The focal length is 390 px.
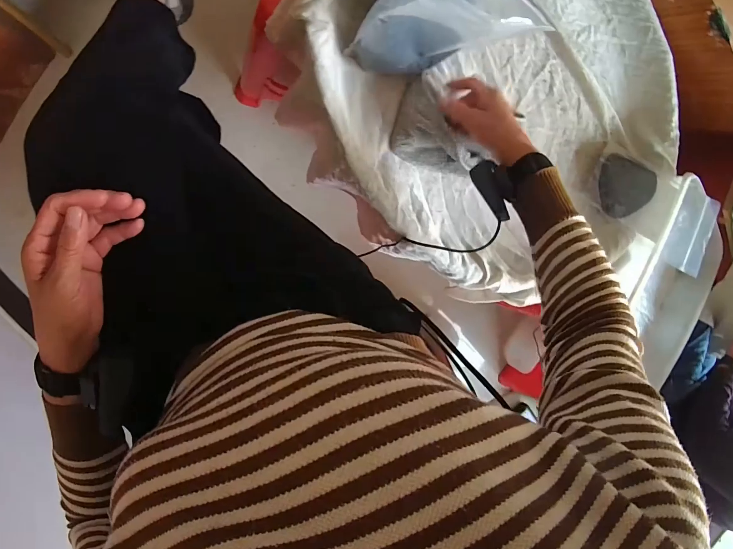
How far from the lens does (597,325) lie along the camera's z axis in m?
0.307

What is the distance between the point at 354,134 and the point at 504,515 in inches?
15.84

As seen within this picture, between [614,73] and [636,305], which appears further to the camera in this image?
[636,305]

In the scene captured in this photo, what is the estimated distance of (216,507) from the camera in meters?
0.165

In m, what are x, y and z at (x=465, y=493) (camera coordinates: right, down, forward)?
(0.045, 0.101, 0.152)

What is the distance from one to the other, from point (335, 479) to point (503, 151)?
38.4 centimetres

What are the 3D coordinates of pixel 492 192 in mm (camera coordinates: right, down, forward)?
(142, -91, 409)

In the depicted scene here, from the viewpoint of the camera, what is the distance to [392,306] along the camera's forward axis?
0.423m

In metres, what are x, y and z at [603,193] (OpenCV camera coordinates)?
(0.436, -0.143, 0.597)

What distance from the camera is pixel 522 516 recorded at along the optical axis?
139 mm

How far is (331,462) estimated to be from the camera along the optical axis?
177mm

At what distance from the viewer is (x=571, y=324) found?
344mm

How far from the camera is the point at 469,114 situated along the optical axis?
1.424ft

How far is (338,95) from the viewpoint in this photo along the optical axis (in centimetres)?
40.5

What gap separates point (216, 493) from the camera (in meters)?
0.171

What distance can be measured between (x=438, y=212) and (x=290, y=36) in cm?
32.3

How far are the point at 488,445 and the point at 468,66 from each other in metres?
0.518

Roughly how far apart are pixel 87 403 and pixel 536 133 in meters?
0.684

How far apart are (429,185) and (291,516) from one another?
45.9 cm
